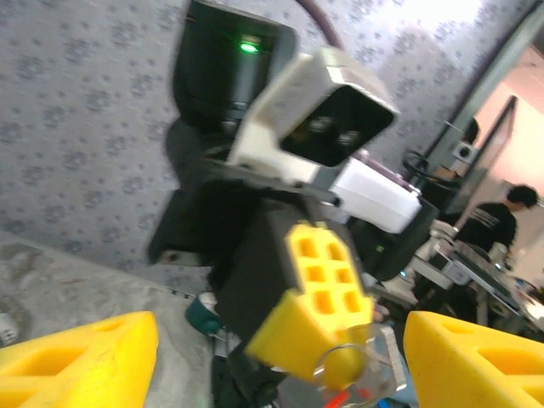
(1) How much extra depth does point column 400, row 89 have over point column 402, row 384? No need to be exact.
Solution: roughly 60 centimeters
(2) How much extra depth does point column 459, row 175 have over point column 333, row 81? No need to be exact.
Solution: roughly 62 centimeters
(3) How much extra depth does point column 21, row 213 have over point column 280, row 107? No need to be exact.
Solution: roughly 54 centimeters
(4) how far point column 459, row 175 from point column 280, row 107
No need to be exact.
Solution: roughly 72 centimeters
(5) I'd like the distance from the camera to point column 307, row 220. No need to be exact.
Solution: roughly 16 centimeters
